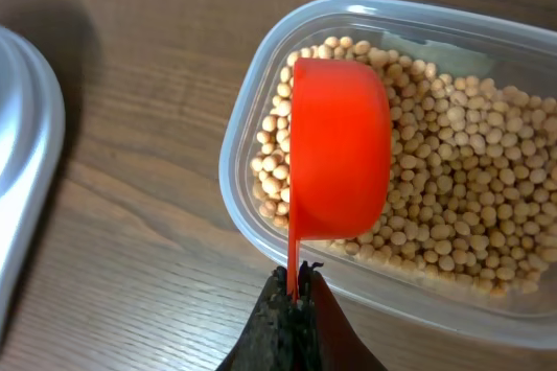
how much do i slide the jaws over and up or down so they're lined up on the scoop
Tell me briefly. 1.5 cm right and 4.1 cm up.
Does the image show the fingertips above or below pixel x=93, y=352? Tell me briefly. In the image, the fingertips are above pixel x=93, y=352.
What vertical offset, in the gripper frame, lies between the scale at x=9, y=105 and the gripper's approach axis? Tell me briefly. Approximately 2.9 cm up.
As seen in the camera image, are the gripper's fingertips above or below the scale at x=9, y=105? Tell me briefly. The gripper's fingertips appear below the scale at x=9, y=105 in the camera image.
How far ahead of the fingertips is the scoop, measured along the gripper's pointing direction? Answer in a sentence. It's 2.2 cm.
